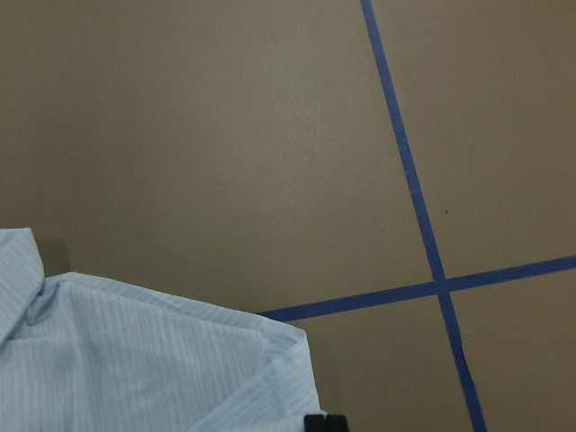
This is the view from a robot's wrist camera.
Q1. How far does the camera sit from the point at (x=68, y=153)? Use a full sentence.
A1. Looking through the camera, the point at (x=68, y=153) is about 12.8 inches away.

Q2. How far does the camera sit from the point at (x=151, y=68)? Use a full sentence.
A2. Looking through the camera, the point at (x=151, y=68) is about 13.9 inches away.

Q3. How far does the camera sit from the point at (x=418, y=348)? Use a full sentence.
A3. Looking through the camera, the point at (x=418, y=348) is about 12.0 inches away.

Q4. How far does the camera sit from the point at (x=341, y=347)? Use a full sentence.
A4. Looking through the camera, the point at (x=341, y=347) is about 11.8 inches away.

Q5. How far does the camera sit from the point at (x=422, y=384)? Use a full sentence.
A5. Looking through the camera, the point at (x=422, y=384) is about 11.7 inches away.

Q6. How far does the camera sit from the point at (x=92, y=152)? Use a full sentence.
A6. Looking through the camera, the point at (x=92, y=152) is about 12.9 inches away.

